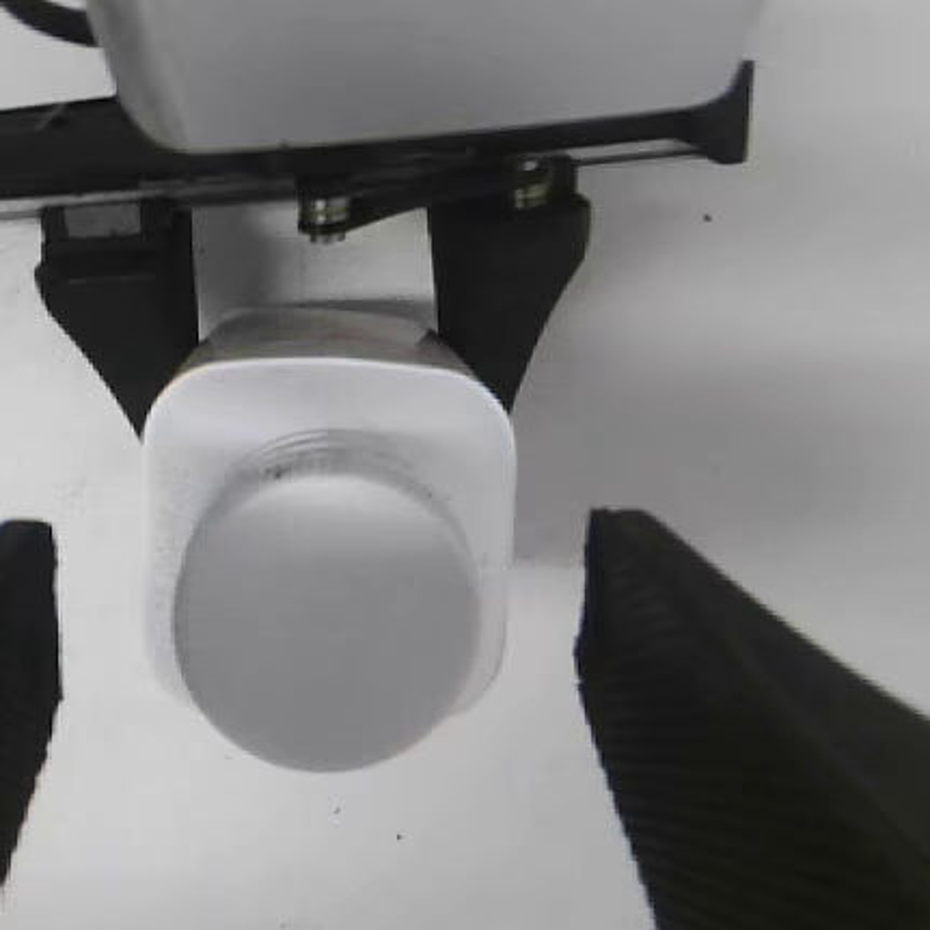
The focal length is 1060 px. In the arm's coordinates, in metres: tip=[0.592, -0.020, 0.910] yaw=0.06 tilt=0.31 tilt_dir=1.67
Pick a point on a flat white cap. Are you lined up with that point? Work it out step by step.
Flat white cap: pixel (322, 622)
Going straight down, the gripper lands at: (322, 581)
Offset right in the image ≈ 0.000 m
Offset up in the image ≈ -0.006 m
Image right, in the arm's axes = (cos(yaw), sin(yaw)) = (cos(0.06), sin(0.06)) = (0.998, 0.060)
Image up, in the arm's axes = (-sin(yaw), cos(yaw)) = (-0.060, 0.998)
Move = offset right × image right + offset up × image up = 0.000 × (0.998, 0.060) + (-0.006) × (-0.060, 0.998) = (0.000, -0.006) m
Goal = tip + move = (0.592, -0.020) + (0.000, -0.006) = (0.592, -0.026) m
Length of the move = √(0.000² + (-0.006)²) = 0.006 m
Lined up (within 0.02 m)? 0.006 < 0.02, so yes
